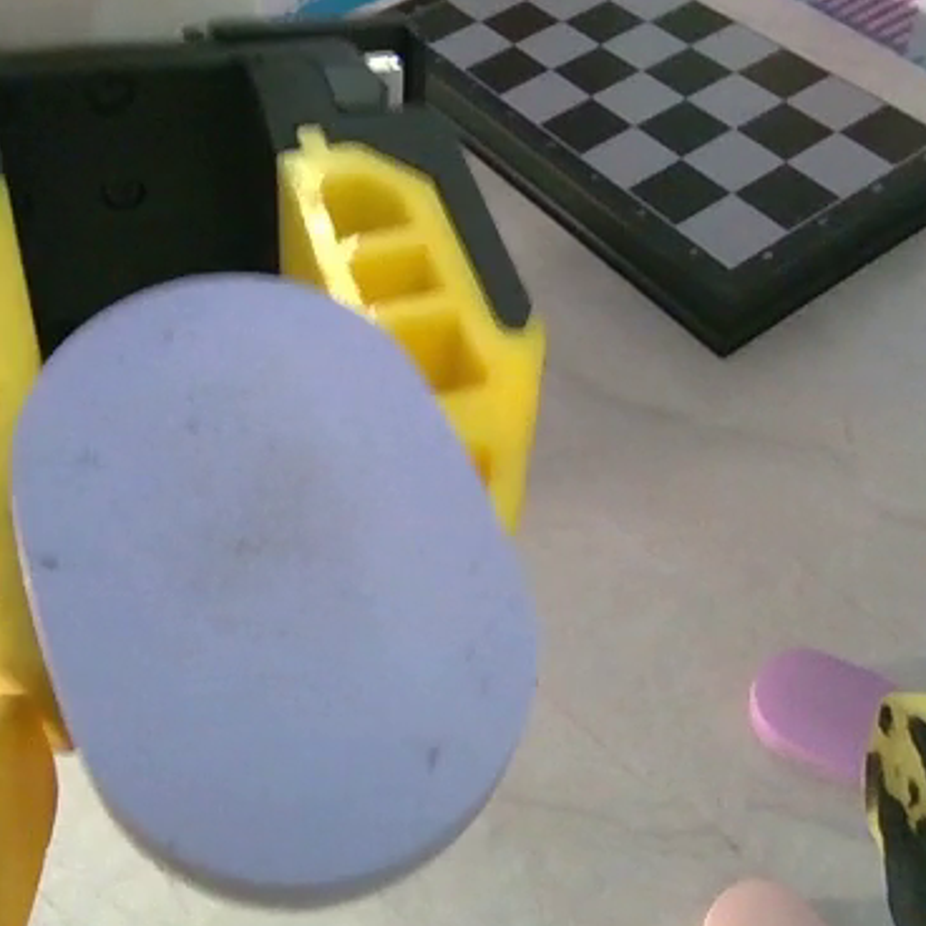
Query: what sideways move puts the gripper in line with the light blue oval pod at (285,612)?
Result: Left 1.4 centimetres
